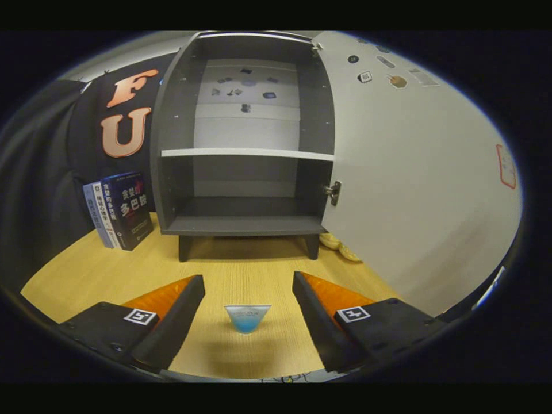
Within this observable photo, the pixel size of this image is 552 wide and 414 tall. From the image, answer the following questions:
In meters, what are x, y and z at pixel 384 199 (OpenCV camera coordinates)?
(0.186, -0.016, 0.284)

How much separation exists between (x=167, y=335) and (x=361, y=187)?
374 mm

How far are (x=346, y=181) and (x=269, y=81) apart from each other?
537mm

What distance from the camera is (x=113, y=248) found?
1.399 feet

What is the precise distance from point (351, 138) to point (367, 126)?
0.057 metres

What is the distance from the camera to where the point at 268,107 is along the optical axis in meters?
0.605

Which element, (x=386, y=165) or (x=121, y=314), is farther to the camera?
(x=386, y=165)

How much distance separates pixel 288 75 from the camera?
0.564 metres

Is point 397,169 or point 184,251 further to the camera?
point 184,251

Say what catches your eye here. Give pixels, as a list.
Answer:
- cabinet [244, 224]
- bench [244, 270]

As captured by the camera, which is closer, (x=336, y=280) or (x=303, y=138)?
(x=336, y=280)

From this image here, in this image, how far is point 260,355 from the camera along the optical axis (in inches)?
8.56

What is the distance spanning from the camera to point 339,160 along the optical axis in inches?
16.00

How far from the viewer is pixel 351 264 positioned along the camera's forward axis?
1.652ft

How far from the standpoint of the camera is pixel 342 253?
1.791 ft

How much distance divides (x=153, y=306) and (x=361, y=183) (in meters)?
0.375

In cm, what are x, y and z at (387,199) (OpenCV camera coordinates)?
(18.9, -1.6, 27.6)

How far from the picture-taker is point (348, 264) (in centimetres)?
50.8
